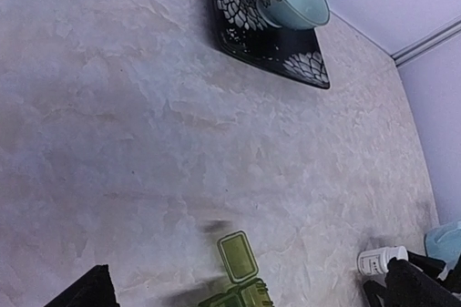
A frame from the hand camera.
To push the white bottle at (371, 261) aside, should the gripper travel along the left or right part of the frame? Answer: Right
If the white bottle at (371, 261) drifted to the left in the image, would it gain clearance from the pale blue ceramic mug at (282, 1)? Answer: No
